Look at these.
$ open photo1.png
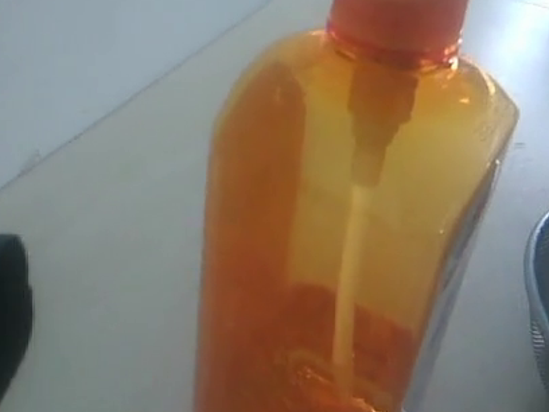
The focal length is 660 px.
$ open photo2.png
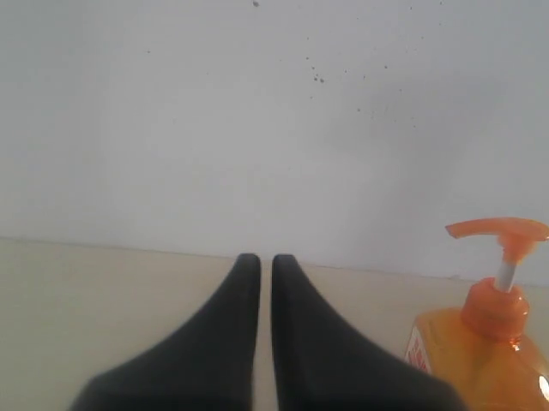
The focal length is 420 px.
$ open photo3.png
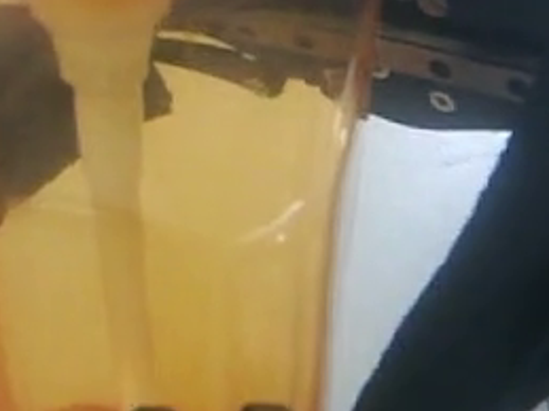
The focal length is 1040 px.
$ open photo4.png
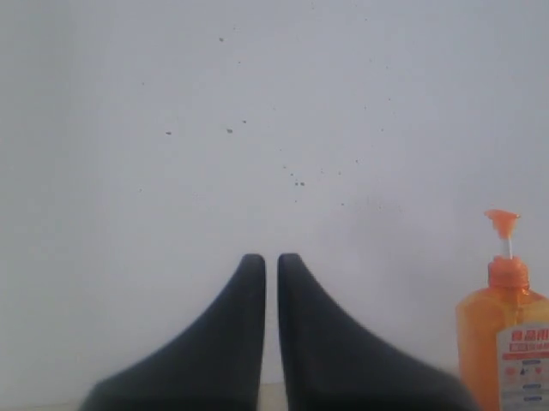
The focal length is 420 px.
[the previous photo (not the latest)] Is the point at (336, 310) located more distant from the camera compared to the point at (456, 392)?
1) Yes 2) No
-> 1
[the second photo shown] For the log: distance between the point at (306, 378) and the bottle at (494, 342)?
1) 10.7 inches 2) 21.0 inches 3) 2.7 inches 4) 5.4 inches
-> 1
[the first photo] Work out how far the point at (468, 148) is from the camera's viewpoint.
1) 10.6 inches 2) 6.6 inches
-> 2
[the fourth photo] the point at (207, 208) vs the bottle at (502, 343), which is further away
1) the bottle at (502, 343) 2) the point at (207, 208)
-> 2
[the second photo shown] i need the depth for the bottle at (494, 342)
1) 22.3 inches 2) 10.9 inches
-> 2
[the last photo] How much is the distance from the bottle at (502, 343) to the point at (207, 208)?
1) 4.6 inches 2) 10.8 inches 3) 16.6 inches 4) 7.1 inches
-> 3
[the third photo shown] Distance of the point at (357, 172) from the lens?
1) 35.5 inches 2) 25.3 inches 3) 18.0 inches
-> 3
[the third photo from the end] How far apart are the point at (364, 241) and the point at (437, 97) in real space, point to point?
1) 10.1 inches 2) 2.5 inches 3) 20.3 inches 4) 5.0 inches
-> 1
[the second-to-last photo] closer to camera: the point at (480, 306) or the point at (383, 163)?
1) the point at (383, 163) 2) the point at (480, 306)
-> 2
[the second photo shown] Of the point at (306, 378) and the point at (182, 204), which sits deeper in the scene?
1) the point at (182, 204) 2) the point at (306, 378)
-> 1
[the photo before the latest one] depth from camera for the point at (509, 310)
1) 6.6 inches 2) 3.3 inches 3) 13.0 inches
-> 1
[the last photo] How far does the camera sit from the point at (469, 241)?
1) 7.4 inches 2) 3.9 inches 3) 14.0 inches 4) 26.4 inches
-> 4
